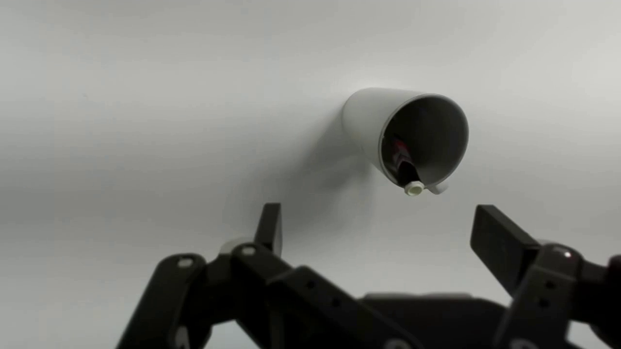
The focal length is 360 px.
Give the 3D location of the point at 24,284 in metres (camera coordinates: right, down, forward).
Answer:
(-0.324, 0.122, 0.401)

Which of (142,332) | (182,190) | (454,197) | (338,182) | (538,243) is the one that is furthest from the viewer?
(454,197)

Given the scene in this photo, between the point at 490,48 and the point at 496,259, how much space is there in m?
0.371

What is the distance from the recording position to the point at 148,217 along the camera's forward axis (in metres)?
0.407

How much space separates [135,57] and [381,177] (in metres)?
0.305

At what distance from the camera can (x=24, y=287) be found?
1.320ft

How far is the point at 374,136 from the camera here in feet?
1.007

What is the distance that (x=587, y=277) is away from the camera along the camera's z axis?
11.1 centimetres

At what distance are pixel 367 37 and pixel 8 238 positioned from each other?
444 millimetres

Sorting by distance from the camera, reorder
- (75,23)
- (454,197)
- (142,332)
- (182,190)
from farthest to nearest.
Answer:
(454,197), (182,190), (75,23), (142,332)

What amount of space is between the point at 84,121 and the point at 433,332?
1.275 feet

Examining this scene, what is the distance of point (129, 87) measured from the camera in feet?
1.175

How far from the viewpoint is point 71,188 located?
0.378 m

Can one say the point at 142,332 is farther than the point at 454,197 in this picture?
No

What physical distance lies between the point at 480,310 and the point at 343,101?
1.123ft

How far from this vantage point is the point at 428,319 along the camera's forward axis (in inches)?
3.47

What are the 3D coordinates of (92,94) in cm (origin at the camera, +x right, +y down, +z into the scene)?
(-21.7, -8.1, 35.3)

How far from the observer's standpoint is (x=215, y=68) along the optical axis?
369mm

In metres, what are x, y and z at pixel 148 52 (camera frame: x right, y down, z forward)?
(-0.162, -0.122, 0.351)

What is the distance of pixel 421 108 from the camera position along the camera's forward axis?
0.359 m

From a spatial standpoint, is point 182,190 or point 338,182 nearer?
point 182,190

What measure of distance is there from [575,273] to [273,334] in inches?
3.53
